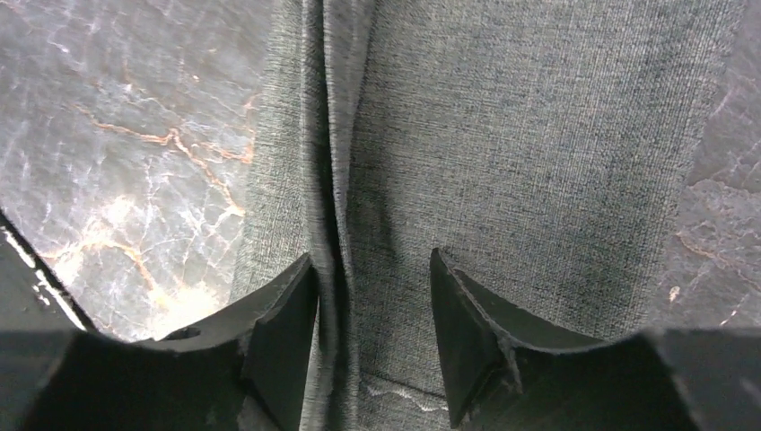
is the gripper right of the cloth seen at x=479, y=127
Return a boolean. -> False
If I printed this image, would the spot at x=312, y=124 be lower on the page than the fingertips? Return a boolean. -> False.
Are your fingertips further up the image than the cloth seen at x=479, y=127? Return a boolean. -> False.
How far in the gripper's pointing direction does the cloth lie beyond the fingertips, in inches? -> 1.7 inches.
